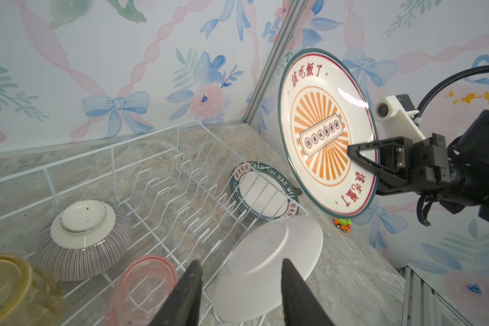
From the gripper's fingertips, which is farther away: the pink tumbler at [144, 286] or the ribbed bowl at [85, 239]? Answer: The ribbed bowl
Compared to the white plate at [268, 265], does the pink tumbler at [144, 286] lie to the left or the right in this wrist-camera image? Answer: Left
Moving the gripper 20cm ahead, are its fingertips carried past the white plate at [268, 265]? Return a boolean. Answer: True
